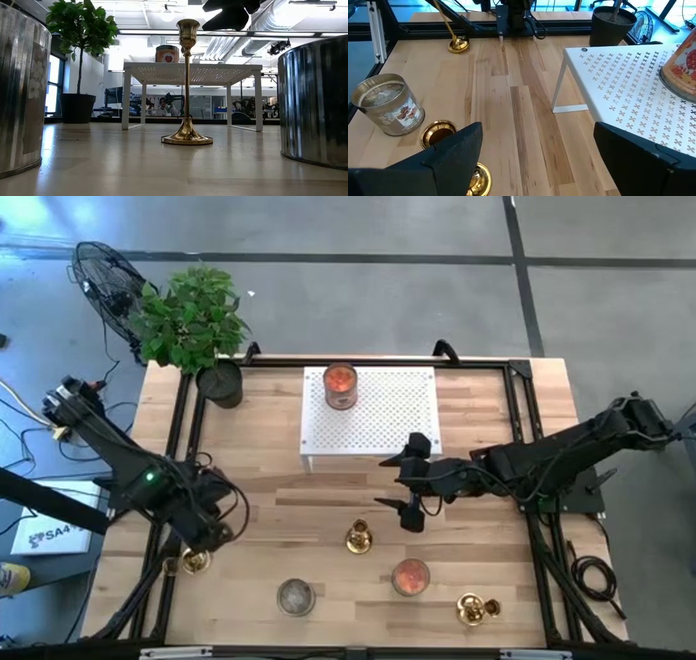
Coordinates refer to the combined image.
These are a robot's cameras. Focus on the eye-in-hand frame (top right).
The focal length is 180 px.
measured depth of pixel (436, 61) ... 46.9cm
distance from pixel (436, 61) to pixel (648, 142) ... 50.4cm
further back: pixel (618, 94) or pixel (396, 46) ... Pixel (396, 46)
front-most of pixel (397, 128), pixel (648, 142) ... Pixel (648, 142)
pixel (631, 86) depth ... 22.3cm
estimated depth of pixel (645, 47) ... 28.6cm
